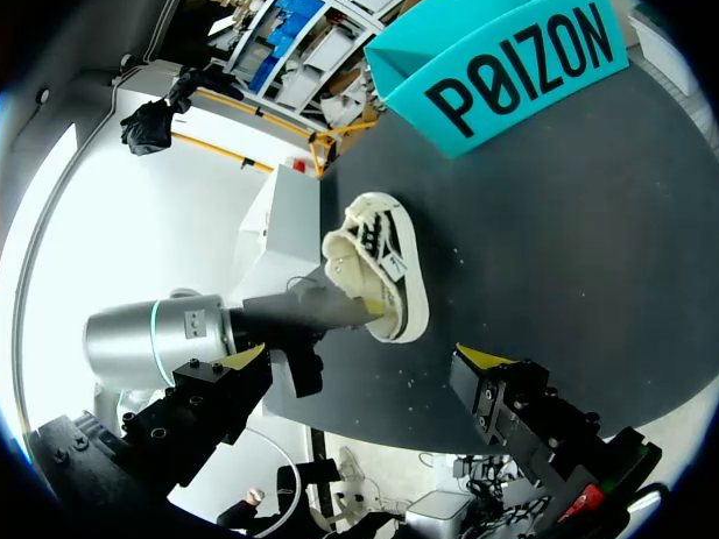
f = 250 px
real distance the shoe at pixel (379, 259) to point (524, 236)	18.3 cm
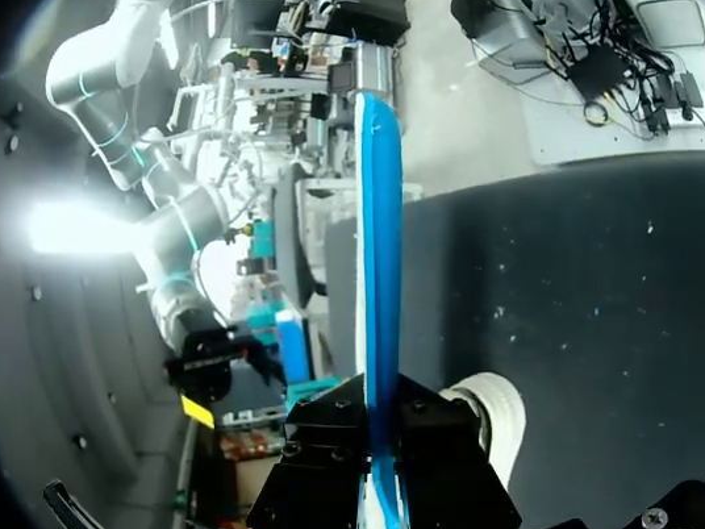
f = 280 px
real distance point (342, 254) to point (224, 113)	141.5 cm
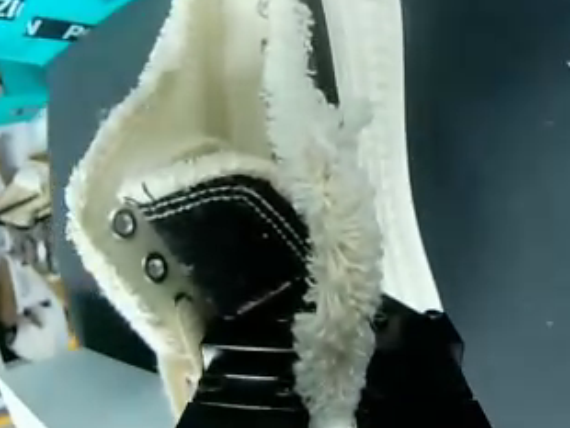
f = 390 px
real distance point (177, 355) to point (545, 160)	18.5 cm
